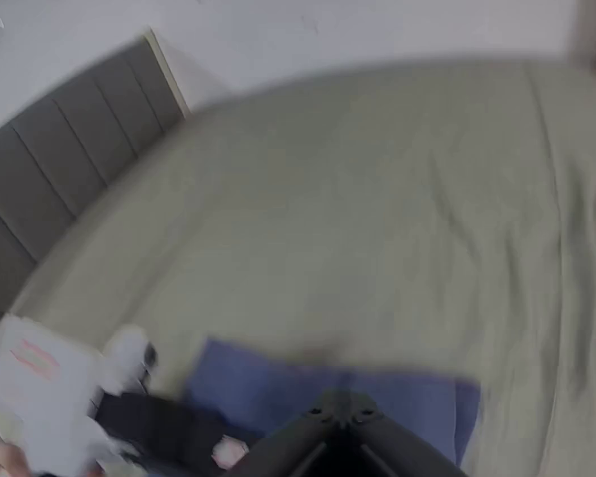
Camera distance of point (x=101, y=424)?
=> 6.3 in
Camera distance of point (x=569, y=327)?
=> 7.5 in
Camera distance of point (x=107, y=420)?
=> 6.4 in
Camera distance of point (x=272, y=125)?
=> 28.2 in
